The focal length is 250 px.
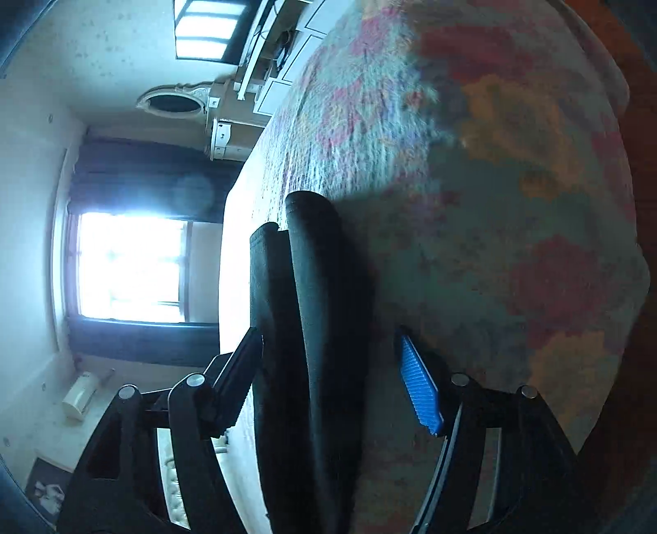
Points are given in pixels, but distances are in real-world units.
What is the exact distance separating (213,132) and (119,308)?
100.00 inches

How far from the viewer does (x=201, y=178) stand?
8.253 ft

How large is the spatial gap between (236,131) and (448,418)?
2379mm

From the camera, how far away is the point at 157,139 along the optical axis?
220.9 cm

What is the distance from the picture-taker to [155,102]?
1672 mm

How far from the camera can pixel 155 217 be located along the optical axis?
7.937 ft

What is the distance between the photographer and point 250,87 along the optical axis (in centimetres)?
136.0

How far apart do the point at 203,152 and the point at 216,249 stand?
119.9 cm

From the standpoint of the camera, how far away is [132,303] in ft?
8.221

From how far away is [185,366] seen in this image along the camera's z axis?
8.697 ft

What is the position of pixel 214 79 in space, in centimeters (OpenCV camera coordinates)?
(-92.9, -149.0, 148.2)

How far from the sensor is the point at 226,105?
1543mm

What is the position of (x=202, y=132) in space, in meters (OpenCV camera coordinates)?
(-1.478, -1.514, 2.375)

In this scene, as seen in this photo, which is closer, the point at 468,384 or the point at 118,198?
the point at 468,384

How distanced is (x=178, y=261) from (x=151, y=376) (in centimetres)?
158.3

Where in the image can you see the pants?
[316,308]

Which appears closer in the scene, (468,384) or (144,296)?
(468,384)
